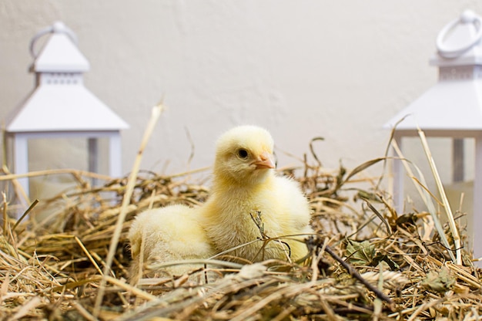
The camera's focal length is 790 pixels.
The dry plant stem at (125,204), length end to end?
10.7 cm.
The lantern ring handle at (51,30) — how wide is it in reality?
3.7 cm.
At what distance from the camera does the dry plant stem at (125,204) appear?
37.7 cm.
